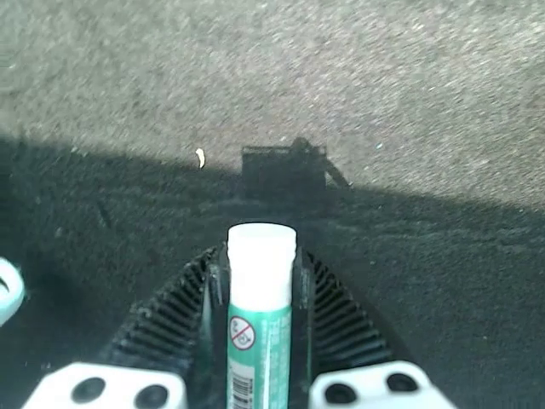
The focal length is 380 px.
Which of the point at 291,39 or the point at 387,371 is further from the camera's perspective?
the point at 291,39

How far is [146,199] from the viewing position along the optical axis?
185mm

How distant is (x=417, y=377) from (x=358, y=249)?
119 millimetres

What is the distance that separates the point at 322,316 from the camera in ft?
0.332

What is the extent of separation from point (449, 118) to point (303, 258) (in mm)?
94

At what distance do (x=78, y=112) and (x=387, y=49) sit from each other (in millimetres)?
135

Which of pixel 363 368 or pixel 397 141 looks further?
pixel 397 141

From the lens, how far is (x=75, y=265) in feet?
0.657

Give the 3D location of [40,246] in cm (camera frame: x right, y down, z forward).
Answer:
(-12.3, 2.1, 19.6)

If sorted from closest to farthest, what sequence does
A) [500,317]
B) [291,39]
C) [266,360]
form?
1. [266,360]
2. [291,39]
3. [500,317]

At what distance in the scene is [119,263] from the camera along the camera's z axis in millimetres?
200

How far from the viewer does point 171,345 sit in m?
0.089

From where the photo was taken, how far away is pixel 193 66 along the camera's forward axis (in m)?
0.161

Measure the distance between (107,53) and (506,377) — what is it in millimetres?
271

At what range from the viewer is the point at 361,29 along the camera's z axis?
0.154 meters

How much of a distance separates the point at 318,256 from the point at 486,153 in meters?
0.091

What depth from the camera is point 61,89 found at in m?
0.166

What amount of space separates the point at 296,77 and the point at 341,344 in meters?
0.112

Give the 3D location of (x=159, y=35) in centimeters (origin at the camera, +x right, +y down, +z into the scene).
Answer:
(-5.0, -6.9, 15.7)

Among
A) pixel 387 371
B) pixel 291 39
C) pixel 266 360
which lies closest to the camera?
pixel 387 371

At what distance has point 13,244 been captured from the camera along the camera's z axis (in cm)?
19.6

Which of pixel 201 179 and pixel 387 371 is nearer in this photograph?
pixel 387 371

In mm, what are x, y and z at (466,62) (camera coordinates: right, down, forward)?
(75, -58, 158)
